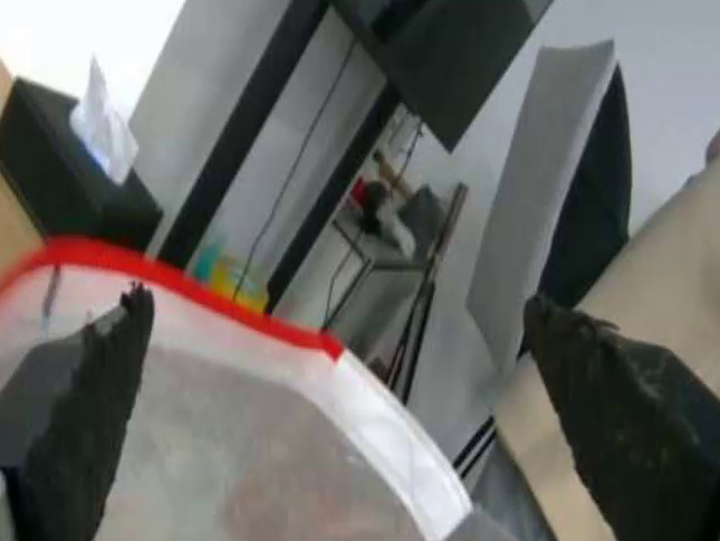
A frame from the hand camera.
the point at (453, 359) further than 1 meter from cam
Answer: yes
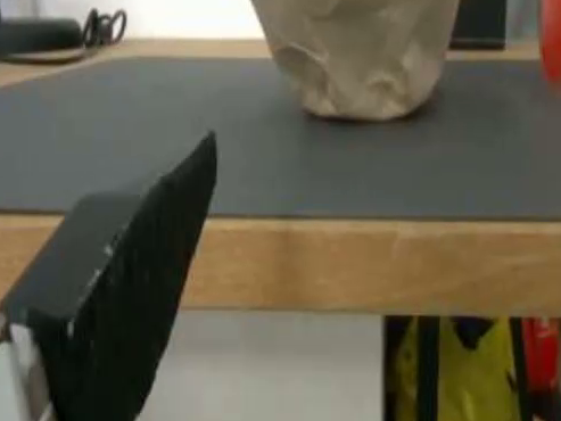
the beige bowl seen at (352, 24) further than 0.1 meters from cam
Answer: yes
